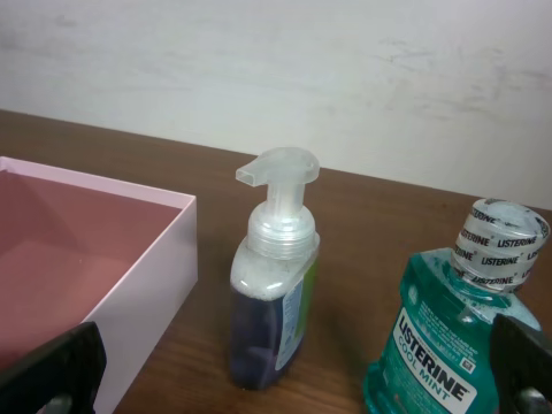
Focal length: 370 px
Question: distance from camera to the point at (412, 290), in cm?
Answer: 19.6 cm

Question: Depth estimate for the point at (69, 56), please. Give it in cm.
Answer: 64.2 cm

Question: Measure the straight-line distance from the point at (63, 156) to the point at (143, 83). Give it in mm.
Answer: 177 mm

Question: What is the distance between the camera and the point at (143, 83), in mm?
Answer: 632 mm

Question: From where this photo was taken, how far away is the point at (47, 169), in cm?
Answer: 33.7 cm

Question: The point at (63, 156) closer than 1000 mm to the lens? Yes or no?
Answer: Yes

